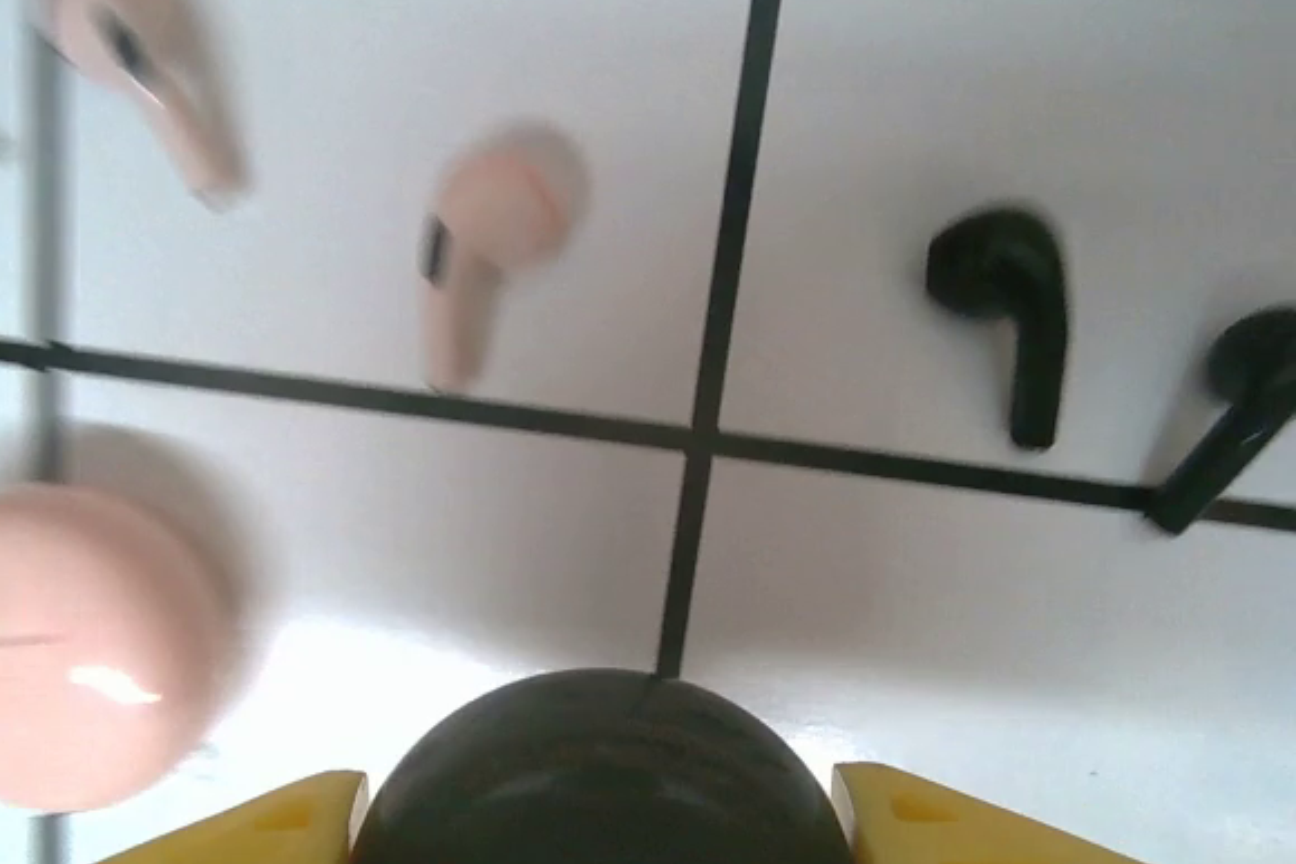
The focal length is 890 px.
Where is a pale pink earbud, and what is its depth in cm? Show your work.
Pixel: (503, 213)
Endpoints: (423, 335), (544, 151)
Apparent size = √((544 - 423)² + (335 - 151)²) = 220 px
Real size ≈ 3.0 cm
Distance = focal length · real size / apparent size = 890 · 3.0 / 220 = 12.1 cm
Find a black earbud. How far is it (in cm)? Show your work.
Pixel: (995, 264)
Endpoints: (964, 217), (1061, 385)
Apparent size = √((1061 - 964)² + (385 - 217)²) = 194 px
Real size ≈ 2.5 cm
Distance = focal length · real size / apparent size = 890 · 2.5 / 194 = 11.5 cm
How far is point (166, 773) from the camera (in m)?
0.132
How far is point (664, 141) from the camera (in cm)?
11.9
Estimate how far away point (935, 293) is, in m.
0.115
